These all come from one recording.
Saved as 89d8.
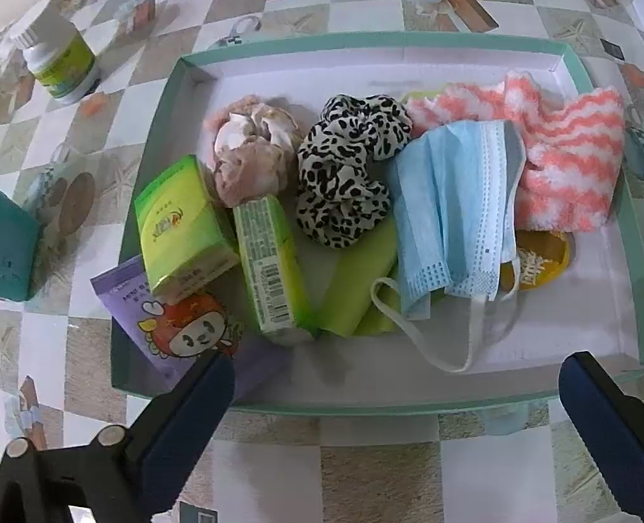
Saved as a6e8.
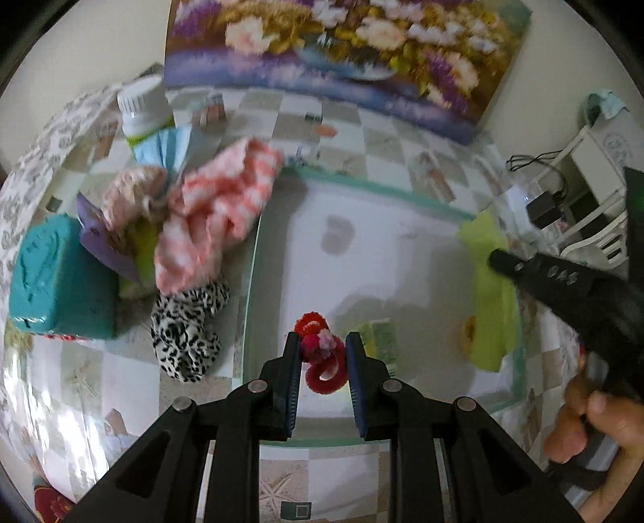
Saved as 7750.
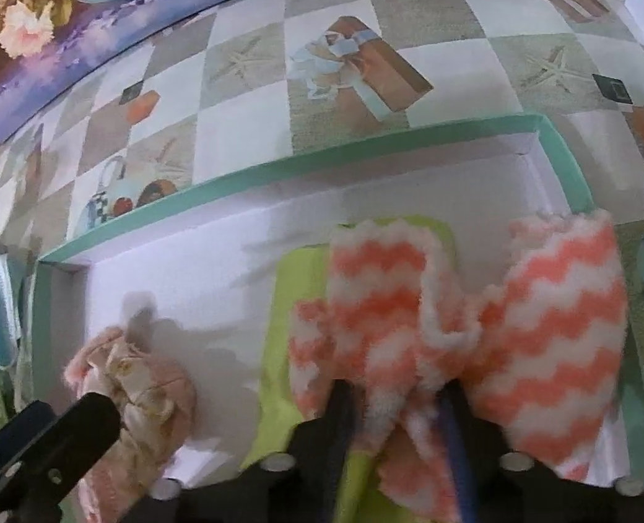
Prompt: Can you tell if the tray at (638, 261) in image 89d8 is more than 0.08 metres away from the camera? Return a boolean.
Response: True

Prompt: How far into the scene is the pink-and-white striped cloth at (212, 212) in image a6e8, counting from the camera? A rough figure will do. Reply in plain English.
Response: Approximately 0.18 metres.

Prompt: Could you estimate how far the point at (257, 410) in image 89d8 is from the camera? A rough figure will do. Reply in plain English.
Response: Depth: 0.17 metres.

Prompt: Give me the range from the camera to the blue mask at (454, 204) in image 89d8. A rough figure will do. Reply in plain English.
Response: The blue mask at (454, 204) in image 89d8 sits about 0.17 metres away.

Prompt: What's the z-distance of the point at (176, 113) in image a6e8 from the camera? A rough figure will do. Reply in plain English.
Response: Its depth is about 0.26 metres.

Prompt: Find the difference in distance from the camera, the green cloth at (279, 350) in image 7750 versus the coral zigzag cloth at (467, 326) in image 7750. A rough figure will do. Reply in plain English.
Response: The gap is 0.06 metres.

